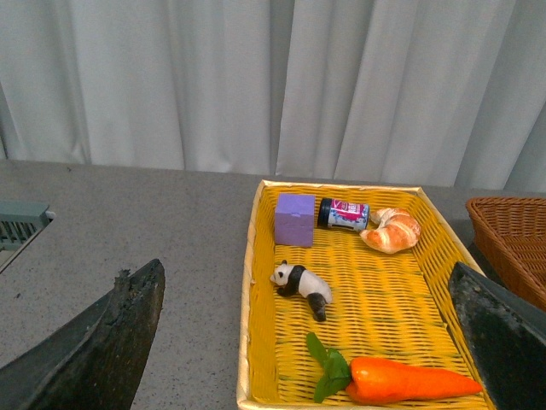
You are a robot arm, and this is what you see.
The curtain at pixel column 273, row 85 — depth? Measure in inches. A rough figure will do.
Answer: 25 inches
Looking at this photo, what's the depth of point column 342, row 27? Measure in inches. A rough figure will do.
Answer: 23 inches
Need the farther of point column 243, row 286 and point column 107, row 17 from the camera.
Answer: Point column 107, row 17
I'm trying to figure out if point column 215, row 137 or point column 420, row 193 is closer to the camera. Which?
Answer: Point column 420, row 193
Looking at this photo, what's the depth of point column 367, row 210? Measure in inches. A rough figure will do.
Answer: 21 inches
